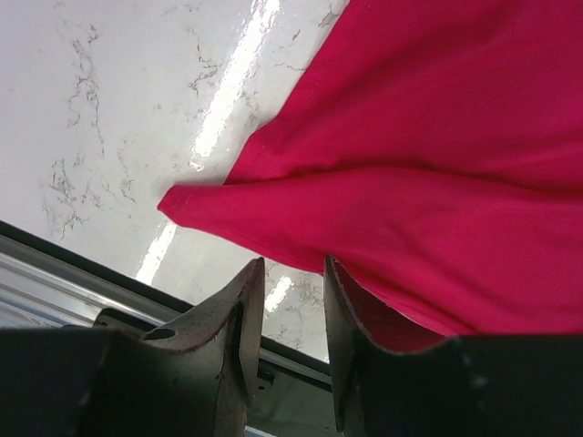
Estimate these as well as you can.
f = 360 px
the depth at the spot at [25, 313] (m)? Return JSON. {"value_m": 0.364}
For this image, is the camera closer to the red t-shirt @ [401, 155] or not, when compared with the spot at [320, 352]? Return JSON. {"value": true}
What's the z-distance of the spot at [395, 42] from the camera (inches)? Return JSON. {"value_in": 8.7}
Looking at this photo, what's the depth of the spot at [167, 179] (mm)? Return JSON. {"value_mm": 282}
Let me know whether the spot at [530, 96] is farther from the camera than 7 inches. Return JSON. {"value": true}
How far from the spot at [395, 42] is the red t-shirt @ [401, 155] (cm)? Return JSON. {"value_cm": 7.6}
